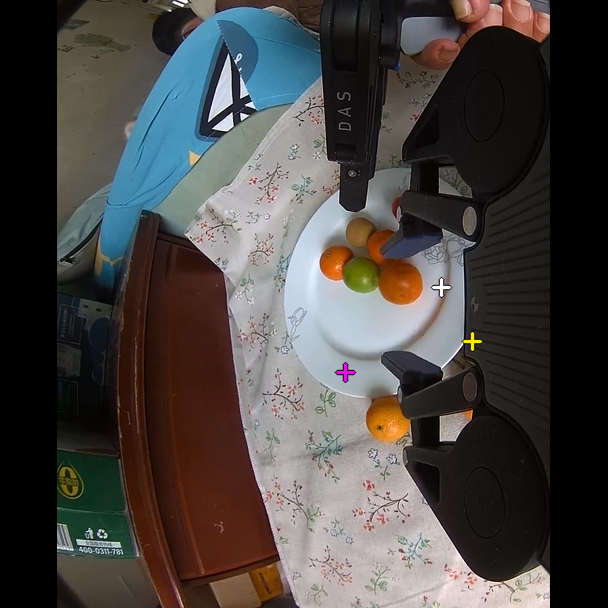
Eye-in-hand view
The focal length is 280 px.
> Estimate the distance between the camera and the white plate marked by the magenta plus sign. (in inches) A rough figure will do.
9 inches
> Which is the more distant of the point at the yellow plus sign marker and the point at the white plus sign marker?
The point at the white plus sign marker
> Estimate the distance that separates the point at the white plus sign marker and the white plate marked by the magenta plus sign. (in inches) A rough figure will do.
4 inches
